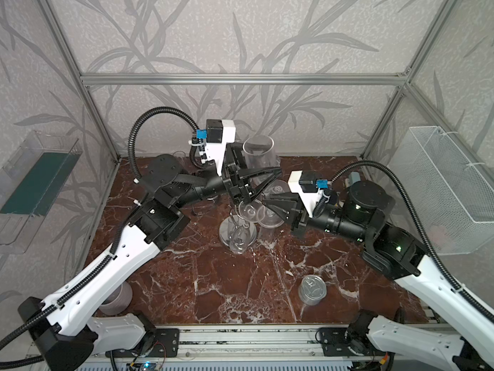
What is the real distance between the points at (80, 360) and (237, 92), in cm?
91.9
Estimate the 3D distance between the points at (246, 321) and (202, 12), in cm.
96.0
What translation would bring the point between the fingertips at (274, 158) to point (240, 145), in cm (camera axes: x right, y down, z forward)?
-6.3, -2.5, 1.8
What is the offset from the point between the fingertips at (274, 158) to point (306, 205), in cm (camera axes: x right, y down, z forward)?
6.0, 8.6, 0.5
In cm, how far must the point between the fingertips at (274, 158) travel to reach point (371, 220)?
19.4
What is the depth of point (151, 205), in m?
0.483
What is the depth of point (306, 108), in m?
1.091
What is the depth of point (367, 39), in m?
0.886
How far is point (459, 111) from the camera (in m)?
0.784
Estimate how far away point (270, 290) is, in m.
0.852
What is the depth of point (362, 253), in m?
0.470
